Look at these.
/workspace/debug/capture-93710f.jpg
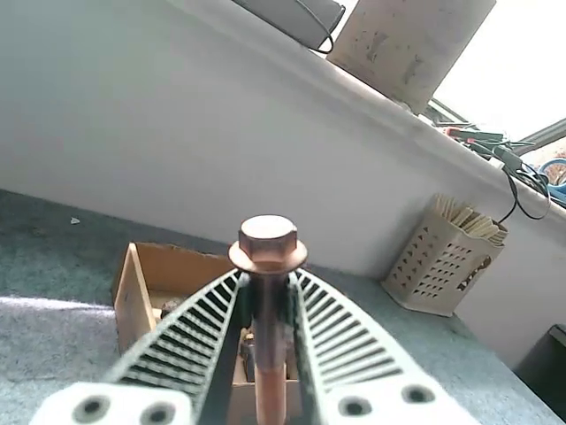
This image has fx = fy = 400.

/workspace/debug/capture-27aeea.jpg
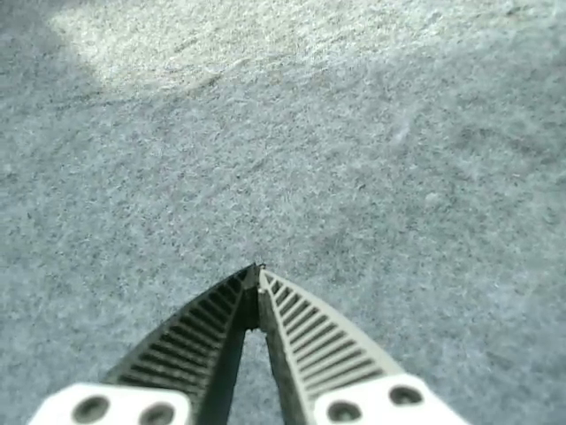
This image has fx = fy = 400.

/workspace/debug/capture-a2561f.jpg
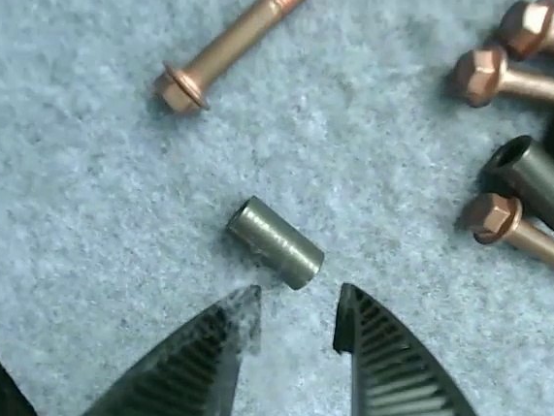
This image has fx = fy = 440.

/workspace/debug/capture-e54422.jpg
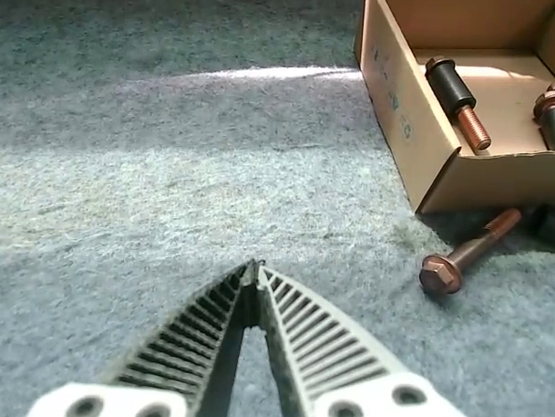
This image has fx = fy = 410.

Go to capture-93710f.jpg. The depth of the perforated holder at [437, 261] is 63.7cm.
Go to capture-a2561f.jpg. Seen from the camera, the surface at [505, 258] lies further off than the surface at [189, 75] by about 2.6cm.
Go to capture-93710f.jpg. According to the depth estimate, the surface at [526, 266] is 85.1cm from the camera.
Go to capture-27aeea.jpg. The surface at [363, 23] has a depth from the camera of 17.1cm.
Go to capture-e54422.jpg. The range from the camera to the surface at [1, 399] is 16.0cm.
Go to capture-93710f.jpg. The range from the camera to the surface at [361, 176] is 58.8cm.
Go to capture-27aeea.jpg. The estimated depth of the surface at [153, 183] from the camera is 17.8cm.
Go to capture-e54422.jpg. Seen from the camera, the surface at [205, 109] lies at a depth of 26.1cm.
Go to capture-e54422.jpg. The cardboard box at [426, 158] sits 20.7cm from the camera.
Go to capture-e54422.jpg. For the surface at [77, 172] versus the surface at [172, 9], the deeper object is the surface at [172, 9].
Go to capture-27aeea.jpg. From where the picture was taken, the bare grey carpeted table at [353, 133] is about 16.0cm away.
